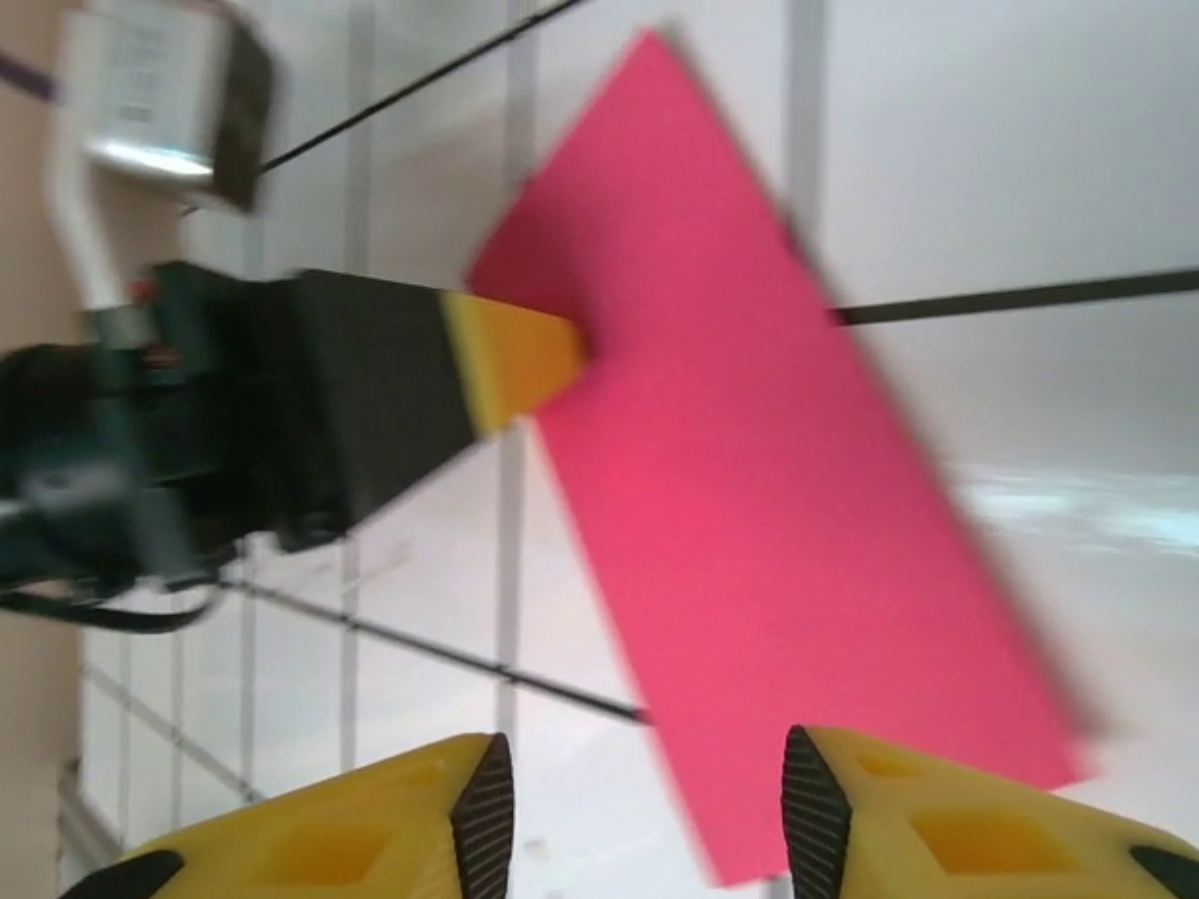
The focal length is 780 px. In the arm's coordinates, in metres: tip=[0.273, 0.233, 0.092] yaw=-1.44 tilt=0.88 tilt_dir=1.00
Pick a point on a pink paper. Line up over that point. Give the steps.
Pink paper: at (793, 573)
Spot straight below the gripper: (934, 668)
Gap right in the image ≈ -0.032 m
Gap up in the image ≈ 0.018 m
Image right, in the arm's axes = (cos(yaw), sin(yaw)) = (cos(-1.44), sin(-1.44)) = (0.130, -0.991)
Image up, in the arm's axes = (-sin(yaw), cos(yaw)) = (0.991, 0.130)
Move = gap right * image right + gap up * image up = -0.032 * (0.130, -0.991) + 0.018 * (0.991, 0.130) = (0.014, 0.034) m
New position = tip + move = (0.273, 0.233) + (0.014, 0.034) = (0.287, 0.267) m
Distance to move = sqrt(0.014^2 + 0.034^2) = 0.037 m
Lined up to begin with (within 0.02 m)? 0.037 >= 0.02, so no
